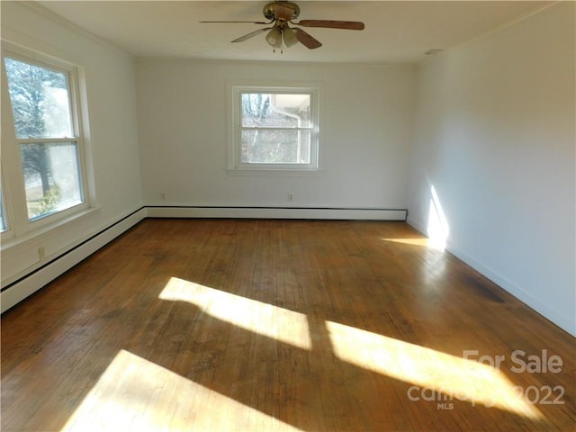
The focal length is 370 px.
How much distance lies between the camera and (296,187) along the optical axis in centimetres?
595

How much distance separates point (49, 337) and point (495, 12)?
4.17m

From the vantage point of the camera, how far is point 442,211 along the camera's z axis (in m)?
4.73

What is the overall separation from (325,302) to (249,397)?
126cm

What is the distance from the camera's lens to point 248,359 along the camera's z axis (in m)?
2.32

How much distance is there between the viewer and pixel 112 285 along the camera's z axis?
3375mm

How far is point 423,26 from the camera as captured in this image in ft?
11.5

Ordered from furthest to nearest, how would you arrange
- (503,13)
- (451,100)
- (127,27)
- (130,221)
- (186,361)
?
(130,221)
(451,100)
(127,27)
(503,13)
(186,361)

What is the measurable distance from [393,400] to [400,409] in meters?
0.07

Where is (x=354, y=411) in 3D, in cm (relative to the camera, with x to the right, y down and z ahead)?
(34, 100, 191)

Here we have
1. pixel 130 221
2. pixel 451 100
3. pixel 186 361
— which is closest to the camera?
pixel 186 361

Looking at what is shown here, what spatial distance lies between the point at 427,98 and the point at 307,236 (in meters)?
2.53

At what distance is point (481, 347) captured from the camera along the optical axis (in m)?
2.48

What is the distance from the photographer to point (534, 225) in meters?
3.05

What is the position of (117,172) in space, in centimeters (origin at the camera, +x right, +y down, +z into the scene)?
(-222, -57, 489)

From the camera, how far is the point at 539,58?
2984 mm

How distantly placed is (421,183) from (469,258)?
1644 mm

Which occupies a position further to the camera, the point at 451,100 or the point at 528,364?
the point at 451,100

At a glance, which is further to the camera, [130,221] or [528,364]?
[130,221]

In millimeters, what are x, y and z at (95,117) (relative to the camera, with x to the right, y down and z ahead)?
(-2188, -1122, 4270)

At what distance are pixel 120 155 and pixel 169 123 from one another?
1019 millimetres

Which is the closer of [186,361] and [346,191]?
[186,361]

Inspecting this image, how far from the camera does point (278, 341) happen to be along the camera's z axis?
253 cm
